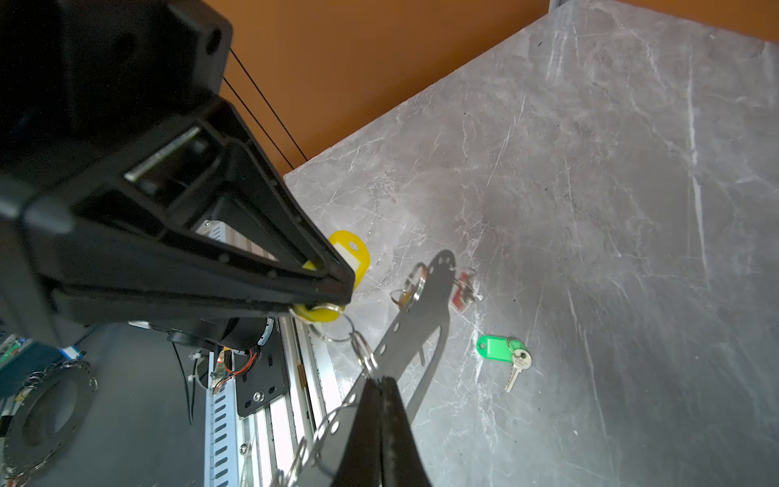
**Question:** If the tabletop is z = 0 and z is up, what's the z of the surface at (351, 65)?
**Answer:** Around 3.6 inches.

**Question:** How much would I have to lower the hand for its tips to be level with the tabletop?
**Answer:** Around 9.0 inches.

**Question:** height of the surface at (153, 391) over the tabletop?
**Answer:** Around 0.0 inches.

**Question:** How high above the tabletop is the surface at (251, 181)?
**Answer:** Around 10.8 inches.

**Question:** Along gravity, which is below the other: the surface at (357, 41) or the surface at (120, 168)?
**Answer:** The surface at (357, 41).

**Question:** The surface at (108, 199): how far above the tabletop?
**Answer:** Around 12.0 inches.

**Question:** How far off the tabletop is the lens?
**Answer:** Around 13.0 inches.

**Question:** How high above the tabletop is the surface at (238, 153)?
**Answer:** Around 11.1 inches.

